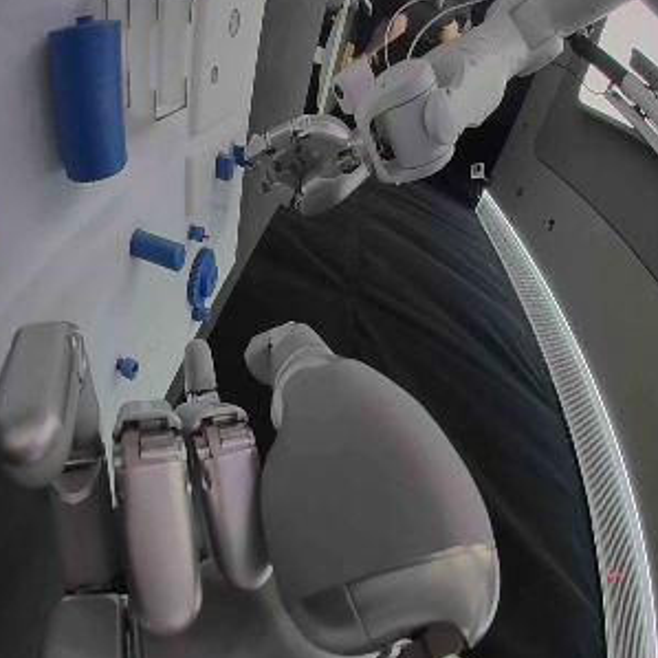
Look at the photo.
What's the depth of the cylinder at (89, 95) in this frame?
a. 2.2 inches b. 3.4 inches
b
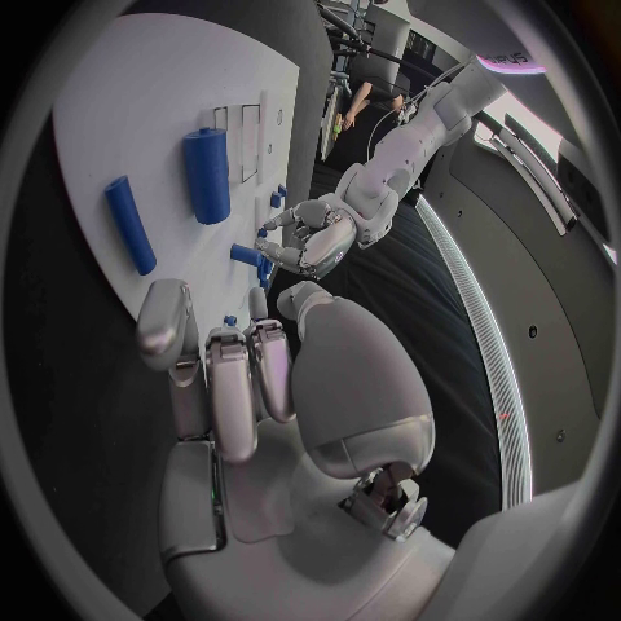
What's the depth of the spot at (459, 258) in this frame?
a. 113.6 inches b. 61.6 inches
b
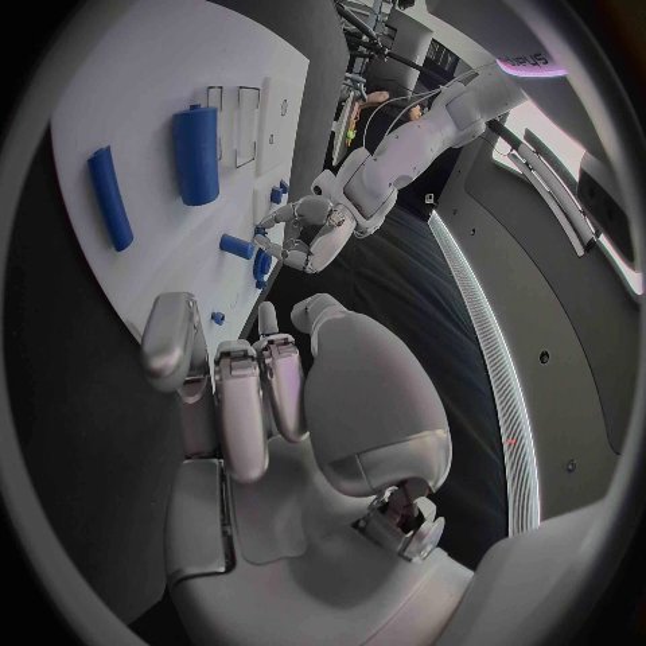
What's the depth of the spot at (462, 240) in this frame?
a. 36.8 inches b. 334.4 inches c. 76.7 inches d. 160.2 inches
c
